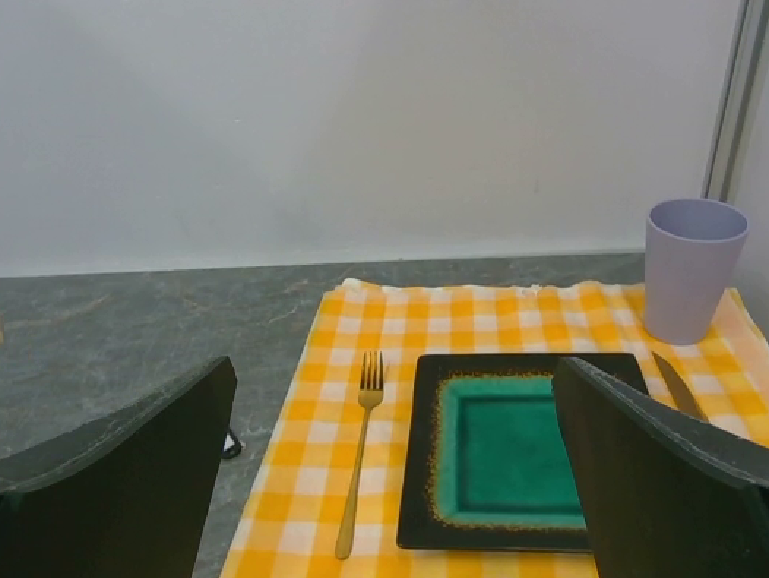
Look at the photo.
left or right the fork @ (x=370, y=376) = left
